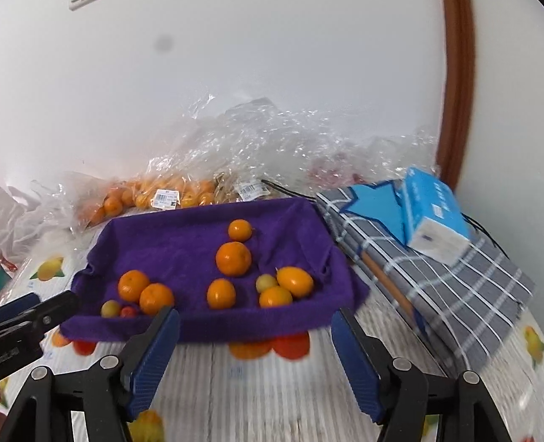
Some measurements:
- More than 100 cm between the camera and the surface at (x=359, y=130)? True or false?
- False
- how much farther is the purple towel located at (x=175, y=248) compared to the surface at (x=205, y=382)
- 15.9 cm
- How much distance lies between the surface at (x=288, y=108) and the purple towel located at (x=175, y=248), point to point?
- 34.6 cm
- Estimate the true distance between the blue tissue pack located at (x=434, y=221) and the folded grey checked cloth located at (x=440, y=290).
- 8.7 cm
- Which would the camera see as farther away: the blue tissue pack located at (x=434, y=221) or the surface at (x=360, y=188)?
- The surface at (x=360, y=188)
